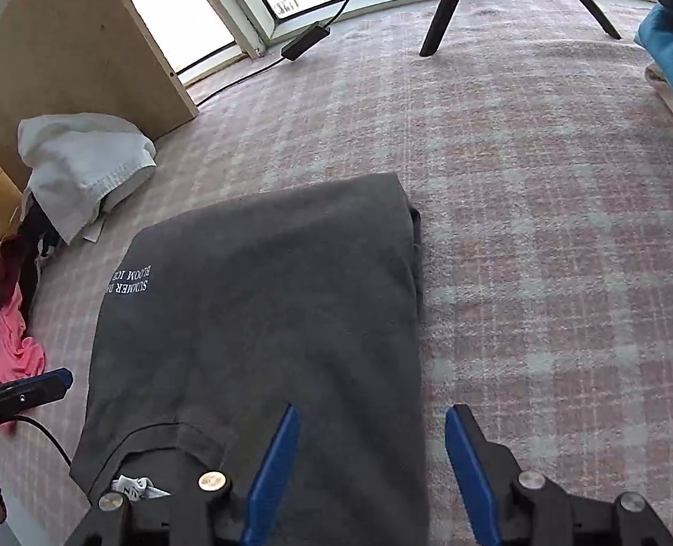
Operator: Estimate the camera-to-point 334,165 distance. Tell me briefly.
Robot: The camera is 26.1 centimetres from point 334,165.
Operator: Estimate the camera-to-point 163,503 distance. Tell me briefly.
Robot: The camera is 6.5 centimetres from point 163,503.
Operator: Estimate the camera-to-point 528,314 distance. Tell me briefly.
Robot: The camera is 15.6 centimetres from point 528,314.
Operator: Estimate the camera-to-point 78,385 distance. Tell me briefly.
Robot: The camera is 27.9 centimetres from point 78,385.
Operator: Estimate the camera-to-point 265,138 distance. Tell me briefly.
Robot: The camera is 32.2 centimetres from point 265,138.
